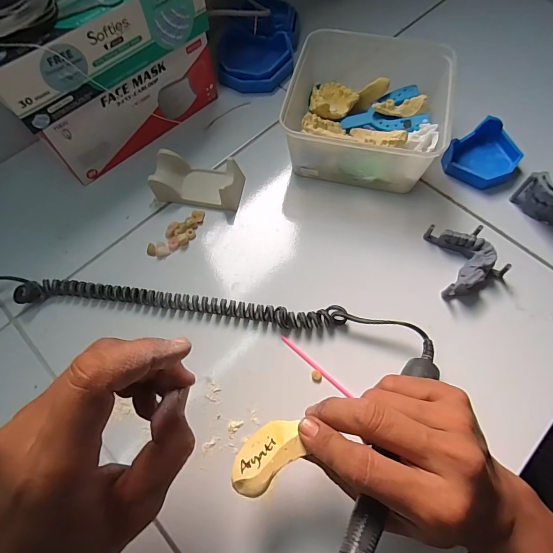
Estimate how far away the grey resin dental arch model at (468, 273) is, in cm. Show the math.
Edge pixels: (431, 224), (454, 298)
Physical span ≈ 7.4 cm
Span in pixels = √((454 - 431)² + (298 - 224)²) = 77 px
Focal length ≈ 370 px
Distance = focal length × physical span / span in pixels = 370 × 7.4 / 77 = 35.6 cm
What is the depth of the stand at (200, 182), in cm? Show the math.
Edge pixels: (148, 177), (242, 191)
Physical span ≈ 10.4 cm
Span in pixels = √((242 - 148)² + (191 - 177)²) = 95 px
Distance = focal length × physical span / span in pixels = 370 × 10.4 / 95 = 40.5 cm
